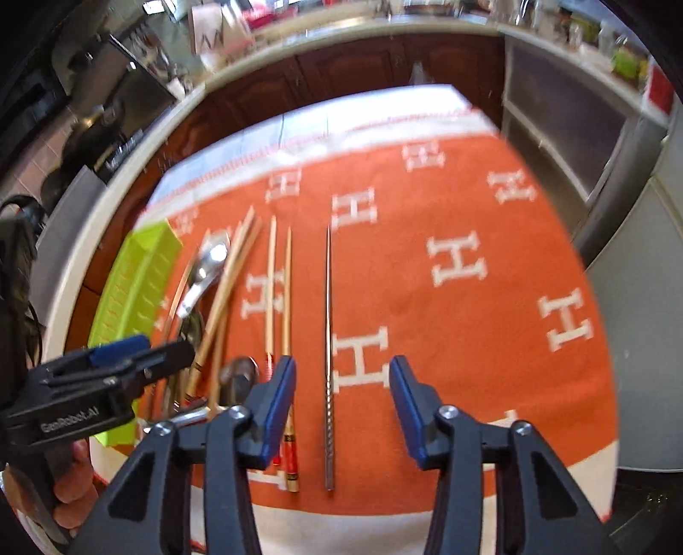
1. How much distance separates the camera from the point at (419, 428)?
Approx. 72 millimetres.
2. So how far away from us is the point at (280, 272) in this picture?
Approx. 241 millimetres.
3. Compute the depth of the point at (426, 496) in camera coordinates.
Approx. 130 millimetres.
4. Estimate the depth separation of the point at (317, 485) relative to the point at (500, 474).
Approx. 91 millimetres.
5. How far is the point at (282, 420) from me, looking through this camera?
Approx. 89 millimetres.
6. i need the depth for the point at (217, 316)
Approx. 227 millimetres.
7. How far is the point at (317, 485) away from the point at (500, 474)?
Approx. 138 millimetres.
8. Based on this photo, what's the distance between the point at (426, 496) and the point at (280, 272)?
Approx. 223 millimetres.
